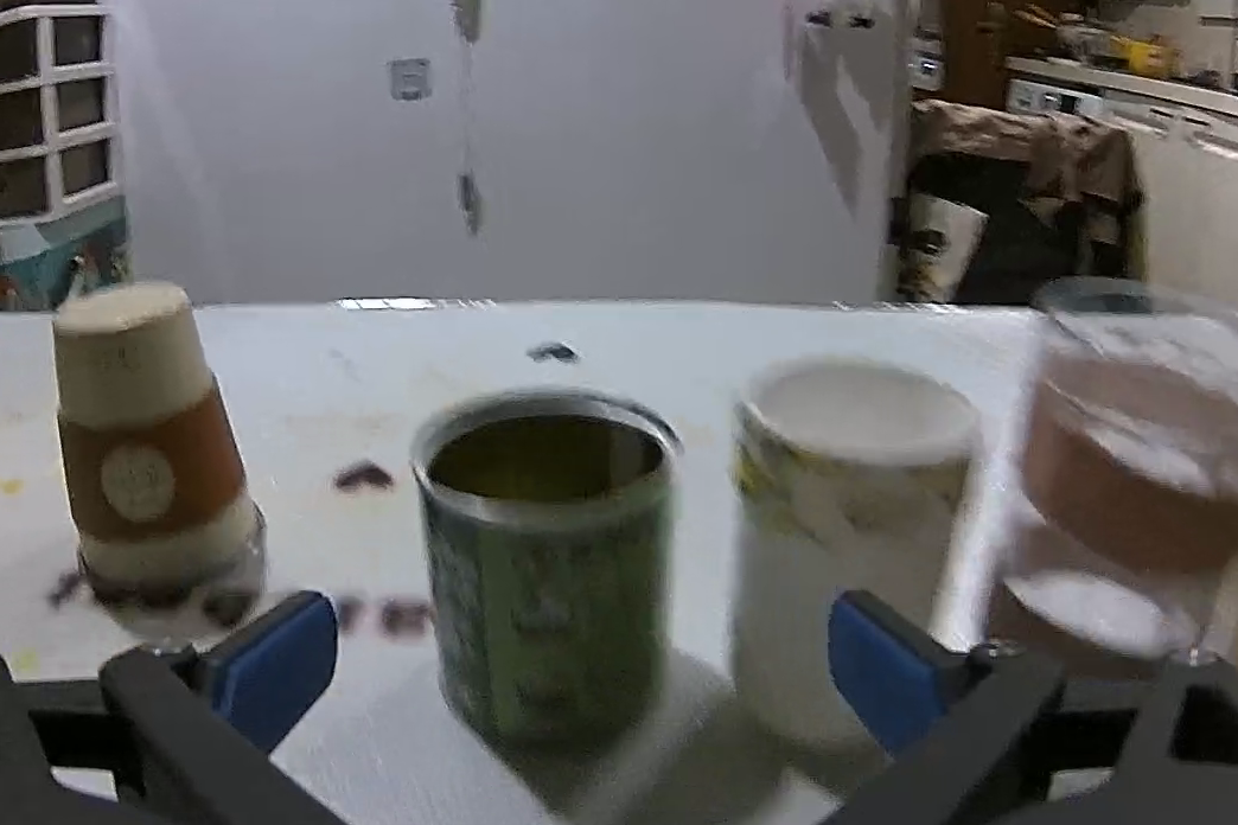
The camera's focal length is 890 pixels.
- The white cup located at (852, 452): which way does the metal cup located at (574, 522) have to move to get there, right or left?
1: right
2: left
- 1
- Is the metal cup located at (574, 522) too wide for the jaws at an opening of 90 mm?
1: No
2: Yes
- 1
